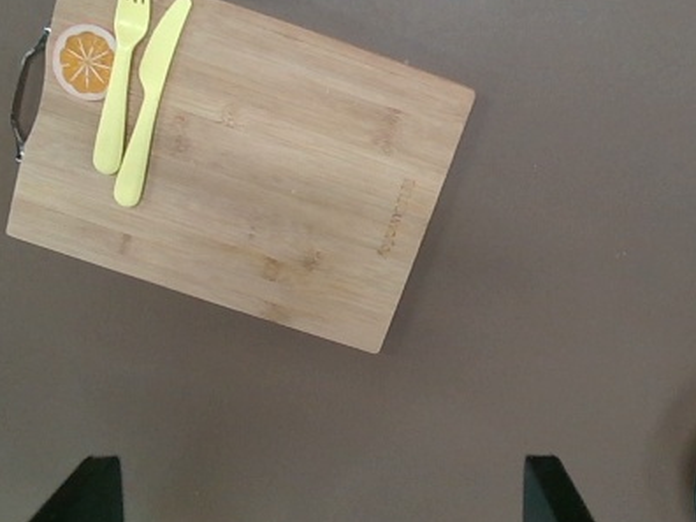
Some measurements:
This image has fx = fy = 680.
Operator: The wooden cutting board seen at x=276, y=173: lateral and vertical shift needed to align the TCP (inches)?
Robot: left: 2.5 inches / up: 2.4 inches
Operator: If I want the fingers aimed exactly at the yellow fork seen at x=120, y=71, how do I shift them without going forward (inches)?
Robot: left: 7.2 inches / up: 5.5 inches
Operator: Tell me the along-axis distance from the gripper's tips to the yellow fork seen at x=120, y=71. (Unit: inches)
Robot: ~14.8 inches
Operator: how much left or right till im lined up with the yellow knife seen at x=153, y=101
(Unit: inches)
Robot: left: 6.2 inches
